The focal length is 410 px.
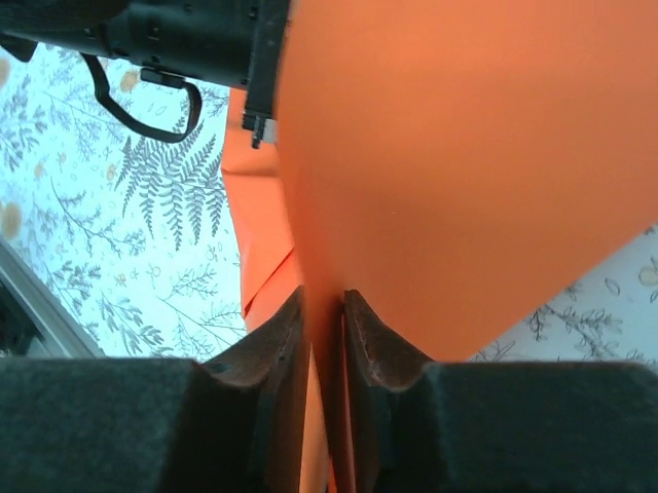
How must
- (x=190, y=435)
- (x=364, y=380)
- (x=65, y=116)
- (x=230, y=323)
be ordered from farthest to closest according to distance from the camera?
(x=65, y=116) > (x=230, y=323) > (x=364, y=380) > (x=190, y=435)

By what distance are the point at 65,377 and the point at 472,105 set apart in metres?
0.20

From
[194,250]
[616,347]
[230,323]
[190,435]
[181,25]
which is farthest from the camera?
[194,250]

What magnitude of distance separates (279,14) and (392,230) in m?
0.10

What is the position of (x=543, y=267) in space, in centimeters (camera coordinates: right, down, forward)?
(10.0, 1.1, 19.0)

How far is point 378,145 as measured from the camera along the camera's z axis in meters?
0.19

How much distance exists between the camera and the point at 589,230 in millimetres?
184

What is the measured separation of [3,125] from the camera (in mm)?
449

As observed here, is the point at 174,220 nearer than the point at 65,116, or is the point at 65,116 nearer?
the point at 174,220

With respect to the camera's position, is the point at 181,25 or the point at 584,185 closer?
the point at 181,25

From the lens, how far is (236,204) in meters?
0.27

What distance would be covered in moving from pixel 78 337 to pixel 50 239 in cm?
10.4

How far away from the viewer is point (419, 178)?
19.6 centimetres

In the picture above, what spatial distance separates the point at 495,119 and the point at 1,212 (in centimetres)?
49.8

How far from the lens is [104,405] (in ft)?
0.11

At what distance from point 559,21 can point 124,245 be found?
1.099ft

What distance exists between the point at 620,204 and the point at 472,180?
0.07 m

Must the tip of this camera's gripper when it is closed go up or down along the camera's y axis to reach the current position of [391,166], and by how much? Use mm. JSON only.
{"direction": "up", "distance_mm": 57}

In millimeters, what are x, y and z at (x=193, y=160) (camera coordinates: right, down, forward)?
(-105, -64, 307)

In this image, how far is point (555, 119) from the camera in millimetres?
191

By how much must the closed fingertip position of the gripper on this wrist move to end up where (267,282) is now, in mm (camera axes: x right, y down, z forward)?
(-38, 5, 107)

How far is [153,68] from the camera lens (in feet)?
0.53

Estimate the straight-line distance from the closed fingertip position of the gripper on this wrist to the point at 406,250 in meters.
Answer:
0.06

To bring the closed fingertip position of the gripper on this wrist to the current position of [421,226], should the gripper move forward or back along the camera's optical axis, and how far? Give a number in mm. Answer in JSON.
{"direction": "forward", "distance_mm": 48}

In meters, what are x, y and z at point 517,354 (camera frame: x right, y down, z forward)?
(0.091, 0.054, 0.196)

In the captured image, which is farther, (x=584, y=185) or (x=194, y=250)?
(x=194, y=250)

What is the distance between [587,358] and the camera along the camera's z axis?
0.599 ft
